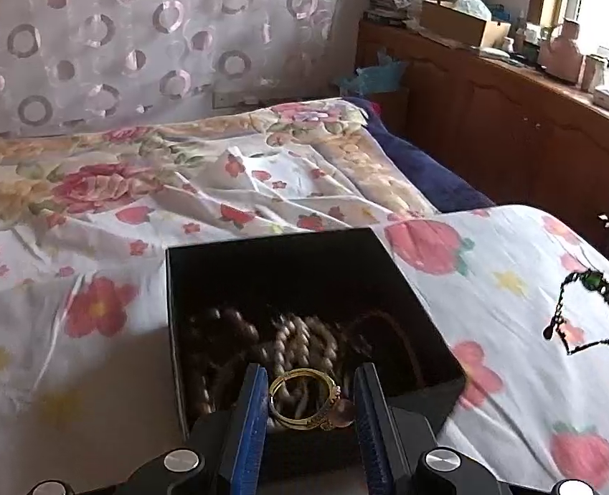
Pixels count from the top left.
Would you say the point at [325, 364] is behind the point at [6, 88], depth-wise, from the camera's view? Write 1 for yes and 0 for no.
0
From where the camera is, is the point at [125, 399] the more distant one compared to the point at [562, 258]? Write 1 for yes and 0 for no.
0
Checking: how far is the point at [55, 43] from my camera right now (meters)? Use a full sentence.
In this image, the depth of the point at [55, 43] is roughly 1.488 m.
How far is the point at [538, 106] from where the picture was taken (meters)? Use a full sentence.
Relative to the camera, the point at [538, 106] sits at a depth of 1.291 m.
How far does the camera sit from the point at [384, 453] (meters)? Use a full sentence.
The camera sees the point at [384, 453] at a depth of 0.082 m.
